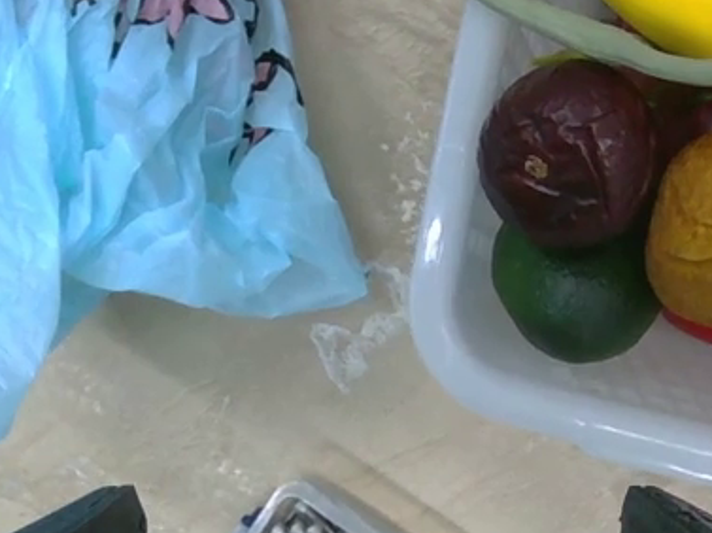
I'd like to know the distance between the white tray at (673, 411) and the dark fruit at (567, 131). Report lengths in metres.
0.099 m
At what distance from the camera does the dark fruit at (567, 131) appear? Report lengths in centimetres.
21.6 cm
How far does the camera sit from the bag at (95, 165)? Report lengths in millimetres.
247 mm
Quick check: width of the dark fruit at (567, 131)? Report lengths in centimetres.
4.8 cm
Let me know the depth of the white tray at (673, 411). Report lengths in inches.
10.3 in
